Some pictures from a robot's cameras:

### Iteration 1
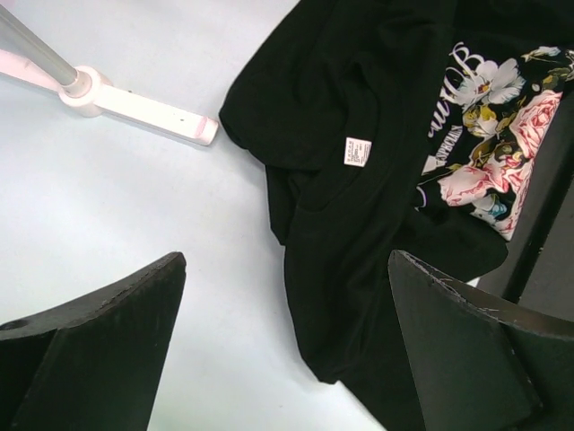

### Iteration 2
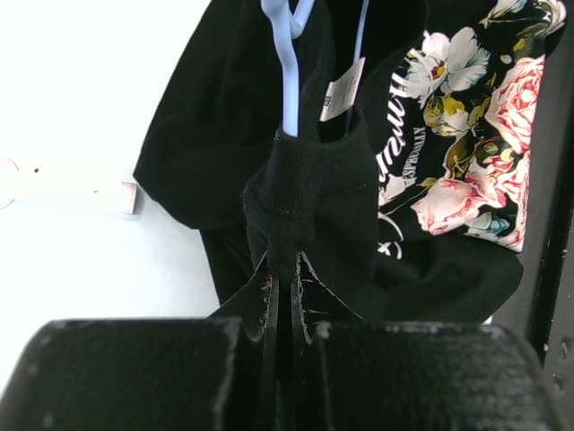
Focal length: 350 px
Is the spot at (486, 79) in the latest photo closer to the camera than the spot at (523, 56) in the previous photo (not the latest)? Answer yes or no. Yes
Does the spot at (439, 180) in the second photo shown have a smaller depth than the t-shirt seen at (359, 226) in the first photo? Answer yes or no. Yes
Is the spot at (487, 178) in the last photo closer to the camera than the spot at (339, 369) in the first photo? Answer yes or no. Yes
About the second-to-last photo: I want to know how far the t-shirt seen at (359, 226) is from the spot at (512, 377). 28.0 cm
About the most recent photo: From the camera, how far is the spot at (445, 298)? 25.9 cm
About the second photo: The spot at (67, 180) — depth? 36.4 cm
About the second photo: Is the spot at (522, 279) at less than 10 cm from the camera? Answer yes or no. No
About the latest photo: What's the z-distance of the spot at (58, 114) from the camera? 37.6 cm
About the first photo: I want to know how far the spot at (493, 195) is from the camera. 32.3 cm
